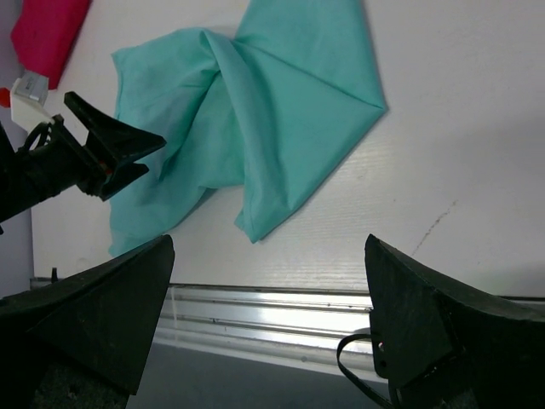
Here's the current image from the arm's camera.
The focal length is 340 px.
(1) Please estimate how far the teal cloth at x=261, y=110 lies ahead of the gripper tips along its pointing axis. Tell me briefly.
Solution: It's 27.1 centimeters.
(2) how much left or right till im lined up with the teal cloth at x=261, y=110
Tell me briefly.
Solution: Should be 1.9 centimeters left.
